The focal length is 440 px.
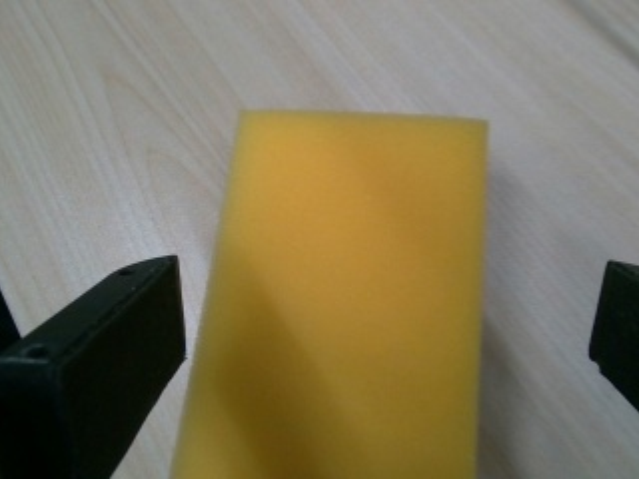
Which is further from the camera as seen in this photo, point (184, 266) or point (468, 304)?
point (184, 266)

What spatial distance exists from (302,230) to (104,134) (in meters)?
0.102

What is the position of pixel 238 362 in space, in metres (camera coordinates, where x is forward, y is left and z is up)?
(0.107, 0.020, -0.030)

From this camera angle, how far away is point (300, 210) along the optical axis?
0.117 metres

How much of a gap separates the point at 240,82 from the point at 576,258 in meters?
0.133

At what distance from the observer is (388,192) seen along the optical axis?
114 millimetres

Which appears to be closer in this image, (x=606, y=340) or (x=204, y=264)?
(x=606, y=340)

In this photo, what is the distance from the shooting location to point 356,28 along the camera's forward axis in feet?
0.542

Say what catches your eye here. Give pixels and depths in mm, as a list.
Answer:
- sponge (346,300): 109 mm

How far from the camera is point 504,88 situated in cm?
15.0

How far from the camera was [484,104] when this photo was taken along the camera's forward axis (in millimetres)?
149

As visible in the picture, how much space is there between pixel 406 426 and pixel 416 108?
0.346 ft

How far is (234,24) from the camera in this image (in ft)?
0.573

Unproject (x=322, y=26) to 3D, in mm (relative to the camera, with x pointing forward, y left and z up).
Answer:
(168, -1, 83)

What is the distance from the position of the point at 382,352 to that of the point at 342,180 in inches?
1.81

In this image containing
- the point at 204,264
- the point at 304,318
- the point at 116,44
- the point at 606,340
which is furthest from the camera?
the point at 116,44

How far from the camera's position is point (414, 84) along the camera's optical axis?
155 mm

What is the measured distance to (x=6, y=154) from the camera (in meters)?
0.175
